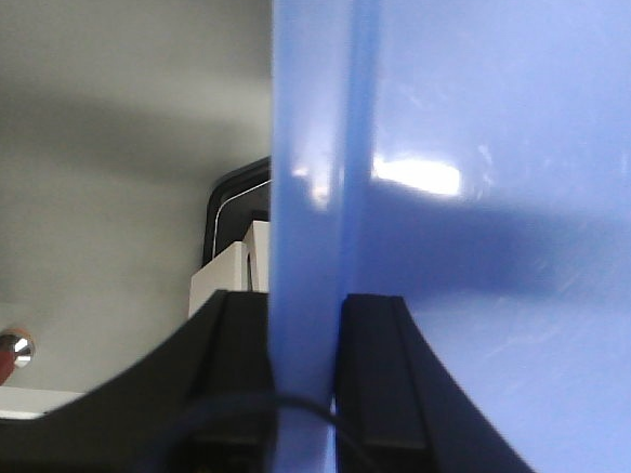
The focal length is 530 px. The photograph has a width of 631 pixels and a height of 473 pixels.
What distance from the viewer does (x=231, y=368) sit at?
88mm

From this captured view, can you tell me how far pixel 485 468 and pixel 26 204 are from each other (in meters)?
1.083

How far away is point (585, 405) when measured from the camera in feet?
0.544

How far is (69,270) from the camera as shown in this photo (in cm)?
103.5

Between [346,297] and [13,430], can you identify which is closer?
[13,430]

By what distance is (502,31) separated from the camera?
0.415ft

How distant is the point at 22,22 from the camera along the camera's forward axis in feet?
2.942

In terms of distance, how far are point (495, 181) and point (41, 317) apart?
1112mm

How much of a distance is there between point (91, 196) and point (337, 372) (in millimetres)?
992

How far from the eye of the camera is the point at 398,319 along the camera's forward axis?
0.103 m

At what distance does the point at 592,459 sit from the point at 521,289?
6.8 cm

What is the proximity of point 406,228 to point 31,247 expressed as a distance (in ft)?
3.435

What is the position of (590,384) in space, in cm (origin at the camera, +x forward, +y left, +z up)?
(16.3, -8.1, -4.4)

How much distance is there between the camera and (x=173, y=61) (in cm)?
88.8

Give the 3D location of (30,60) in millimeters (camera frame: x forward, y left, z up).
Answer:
(916, 499, 310)

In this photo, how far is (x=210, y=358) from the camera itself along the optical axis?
0.088m

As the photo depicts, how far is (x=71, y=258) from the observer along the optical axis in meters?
1.028

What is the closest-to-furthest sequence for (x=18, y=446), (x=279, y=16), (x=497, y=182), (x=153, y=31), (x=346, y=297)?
1. (x=18, y=446)
2. (x=279, y=16)
3. (x=346, y=297)
4. (x=497, y=182)
5. (x=153, y=31)

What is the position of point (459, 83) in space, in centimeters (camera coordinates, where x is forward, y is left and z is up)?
(13.0, -3.5, 3.7)

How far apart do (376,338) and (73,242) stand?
40.78 inches

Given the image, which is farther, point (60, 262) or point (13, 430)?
point (60, 262)

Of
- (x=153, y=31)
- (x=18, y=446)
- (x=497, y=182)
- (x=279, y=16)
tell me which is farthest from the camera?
(x=153, y=31)
